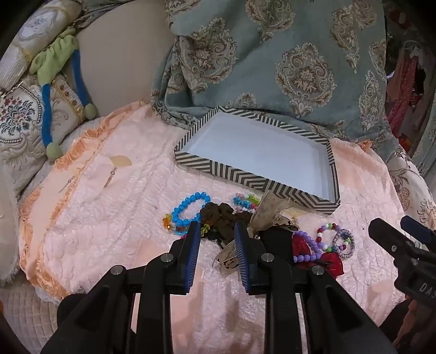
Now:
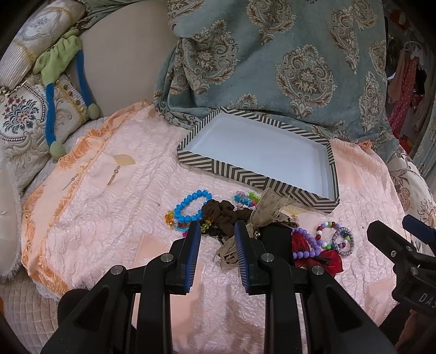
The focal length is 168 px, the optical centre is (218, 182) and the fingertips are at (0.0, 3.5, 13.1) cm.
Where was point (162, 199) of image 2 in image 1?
[159, 202]
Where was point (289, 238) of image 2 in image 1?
[289, 242]
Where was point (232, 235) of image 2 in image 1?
[231, 239]
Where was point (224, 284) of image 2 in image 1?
[224, 288]
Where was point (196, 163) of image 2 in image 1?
[194, 164]
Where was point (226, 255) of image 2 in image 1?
[226, 261]
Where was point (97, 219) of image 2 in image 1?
[93, 223]
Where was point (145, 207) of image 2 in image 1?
[142, 211]
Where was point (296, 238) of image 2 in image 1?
[297, 242]
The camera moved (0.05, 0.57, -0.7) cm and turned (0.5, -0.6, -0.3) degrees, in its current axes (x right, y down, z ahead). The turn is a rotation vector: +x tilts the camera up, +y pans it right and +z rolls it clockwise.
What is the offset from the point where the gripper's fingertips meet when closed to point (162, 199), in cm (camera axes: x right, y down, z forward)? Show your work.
In image 1: (159, 202)
Lens distortion: small
With the camera's turn undone = (159, 202) rotated by (-0.5, 0.6, 0.3) degrees = (161, 203)
Disparity in y = 203 - 199 = 4 px, too small to triangulate
Depth by eye ≈ 26.3 cm
Right of the camera ≈ -9.2 cm
Down from the camera ≈ 2.7 cm
From the fingertips = (right, down, depth) - fingertips = (-9.2, 2.7, 26.3) - (0.0, 3.5, 13.1) = (-9.2, -0.8, 13.2) cm
Between the fingers? no
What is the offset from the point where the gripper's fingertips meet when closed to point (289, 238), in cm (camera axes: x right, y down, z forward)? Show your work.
In image 1: (289, 242)
Lens distortion: too large to triangulate
Depth by eye ≈ 20.2 cm
Right of the camera ≈ 9.5 cm
Down from the camera ≈ 7.5 cm
From the fingertips = (right, down, depth) - fingertips = (9.5, 7.5, 20.2) - (0.0, 3.5, 13.1) = (9.5, 4.0, 7.1) cm
Between the fingers? no
